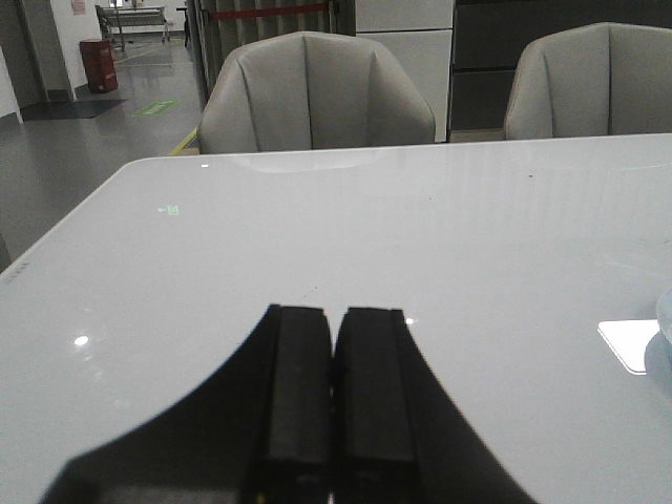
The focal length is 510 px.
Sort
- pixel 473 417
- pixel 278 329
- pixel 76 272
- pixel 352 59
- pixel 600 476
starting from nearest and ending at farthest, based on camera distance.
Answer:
pixel 278 329 < pixel 600 476 < pixel 473 417 < pixel 76 272 < pixel 352 59

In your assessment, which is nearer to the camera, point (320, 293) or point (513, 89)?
point (320, 293)

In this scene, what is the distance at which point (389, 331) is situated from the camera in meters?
0.105

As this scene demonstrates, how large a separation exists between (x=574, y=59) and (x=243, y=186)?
2.379 ft

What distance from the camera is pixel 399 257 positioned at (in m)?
0.522

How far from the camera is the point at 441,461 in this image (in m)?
0.072

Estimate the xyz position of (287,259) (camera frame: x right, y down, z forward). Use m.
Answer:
(-0.051, 0.032, 0.529)

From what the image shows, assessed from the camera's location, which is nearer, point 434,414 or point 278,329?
point 434,414

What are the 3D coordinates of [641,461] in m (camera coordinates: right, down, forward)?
(0.172, 0.132, 0.294)

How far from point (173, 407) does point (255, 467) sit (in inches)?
0.66

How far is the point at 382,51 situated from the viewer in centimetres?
111.8

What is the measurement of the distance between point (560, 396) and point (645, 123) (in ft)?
2.897

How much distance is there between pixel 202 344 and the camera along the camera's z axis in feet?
1.334

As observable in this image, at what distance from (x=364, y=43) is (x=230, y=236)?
70.1cm

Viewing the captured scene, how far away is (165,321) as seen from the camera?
43.9 centimetres

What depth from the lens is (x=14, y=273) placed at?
531 millimetres

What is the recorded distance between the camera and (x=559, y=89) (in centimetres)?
102.1

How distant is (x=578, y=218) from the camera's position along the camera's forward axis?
590 mm

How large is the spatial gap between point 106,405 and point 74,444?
0.033m

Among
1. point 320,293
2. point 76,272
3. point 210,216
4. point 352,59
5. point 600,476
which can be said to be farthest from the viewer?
point 352,59

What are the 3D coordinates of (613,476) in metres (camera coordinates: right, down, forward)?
(0.153, 0.136, 0.286)

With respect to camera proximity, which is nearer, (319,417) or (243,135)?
(319,417)

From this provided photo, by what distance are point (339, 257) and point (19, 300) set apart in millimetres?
304
